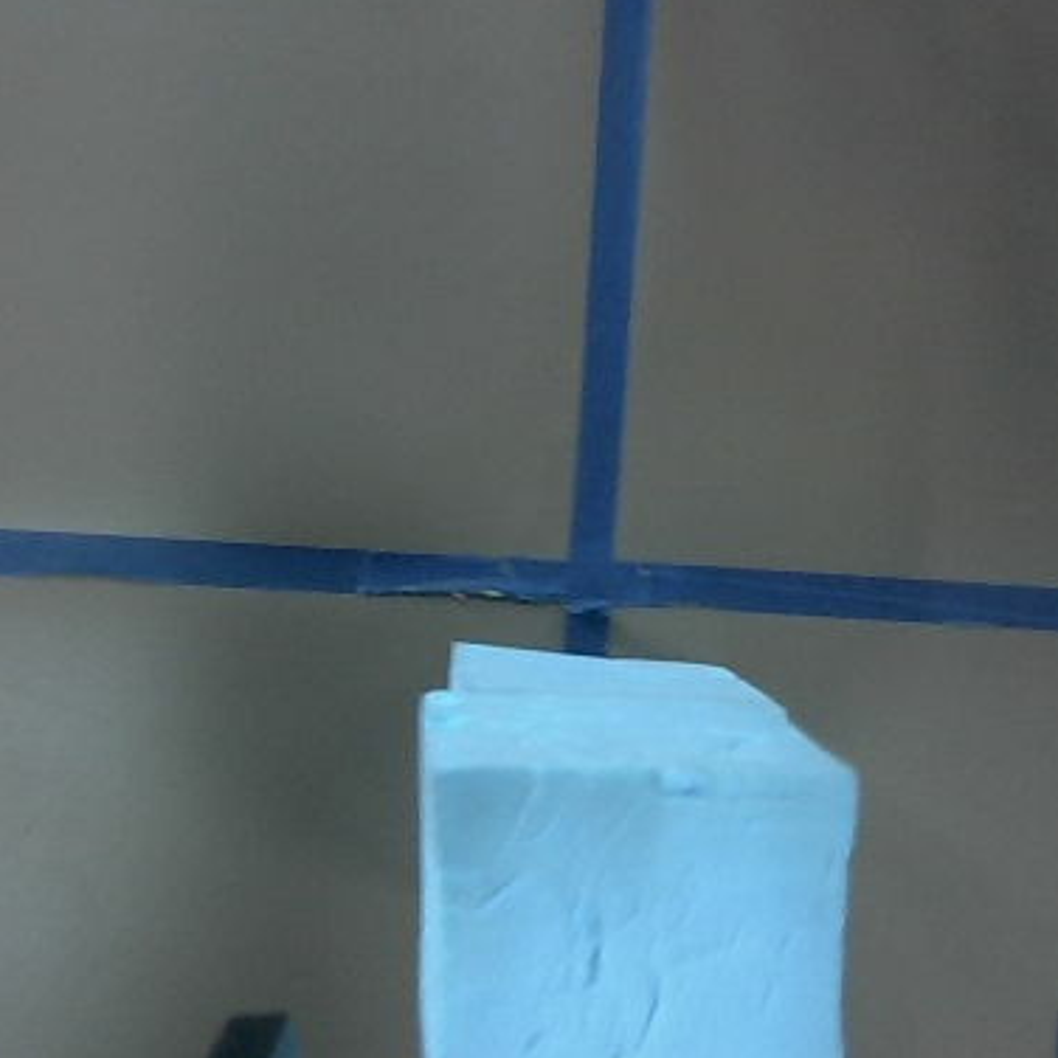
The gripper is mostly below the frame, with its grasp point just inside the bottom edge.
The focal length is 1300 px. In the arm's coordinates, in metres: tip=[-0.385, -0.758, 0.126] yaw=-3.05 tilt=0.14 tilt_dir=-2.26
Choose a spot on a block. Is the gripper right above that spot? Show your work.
Block: at (637, 837)
Where the gripper would land: (652, 1007)
Error right in the picture ≈ -0.002 m
Error up in the picture ≈ 0.022 m
Picture right, in the arm's axes = (cos(yaw), sin(yaw)) = (cos(-3.05), sin(-3.05)) = (-0.996, -0.091)
Picture up, in the arm's axes = (-sin(yaw), cos(yaw)) = (0.091, -0.996)
Move = error right · picture right + error up · picture up = -0.002 · (-0.996, -0.091) + 0.022 · (0.091, -0.996) = (0.004, -0.022) m
New position = tip + move = (-0.385, -0.758) + (0.004, -0.022) = (-0.381, -0.780) m
Distance to move = √(0.004² + (-0.022)²) = 0.022 m
Lined up (within 0.02 m)? 0.022 ≥ 0.02, so no
